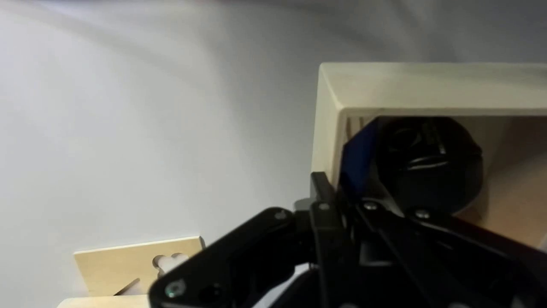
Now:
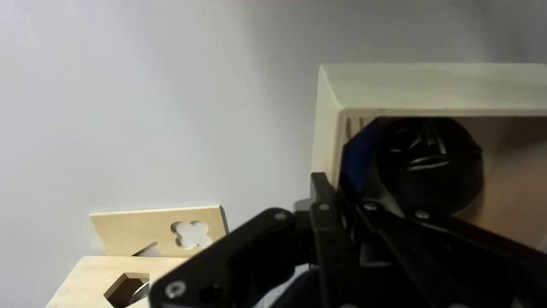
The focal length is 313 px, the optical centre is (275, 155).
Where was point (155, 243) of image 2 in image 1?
[138, 279]
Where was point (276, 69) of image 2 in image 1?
[243, 104]
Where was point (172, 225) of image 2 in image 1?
[154, 259]
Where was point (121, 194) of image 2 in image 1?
[105, 230]
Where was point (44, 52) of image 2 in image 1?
[42, 100]
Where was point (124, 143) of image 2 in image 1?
[109, 179]
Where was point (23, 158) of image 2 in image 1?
[14, 198]
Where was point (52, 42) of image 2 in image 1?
[50, 91]
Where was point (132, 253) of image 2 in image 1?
[114, 292]
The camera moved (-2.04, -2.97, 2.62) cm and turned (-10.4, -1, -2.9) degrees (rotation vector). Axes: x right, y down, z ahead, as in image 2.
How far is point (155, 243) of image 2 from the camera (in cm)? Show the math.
Match in image 1: (138, 279)
Lens distortion: small
Without the rotation = (138, 279) rotated by (10.4, 1, 2.9) degrees = (147, 210)
Parallax in y = 210 − 243 = -33 px
Pixels from centre = 210 − 155 = 55 px
Depth = (focal length × move down − pixels from centre × move ahead) ÷ parallax = (313 × (-2.97) − 55 × 2.62) ÷ (-33) = (-929.61 − 144.1) ÷ (-33) = -1073.71 ÷ (-33) = 32.5 cm
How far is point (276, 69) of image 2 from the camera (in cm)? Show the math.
Match in image 1: (243, 104)
Lens distortion: small
Without the rotation = (243, 104) rotated by (10.4, 1, 2.9) degrees = (251, 42)
Parallax in y = 42 − 69 = -27 px
Pixels from centre = 42 − 155 = -113 px
Depth = (focal length × move down − pixels from centre × move ahead) ÷ parallax = (313 × (-2.97) − (-113) × 2.62) ÷ (-27) = (-929.61 − (-296.06)) ÷ (-27) = -633.55 ÷ (-27) = 23.5 cm
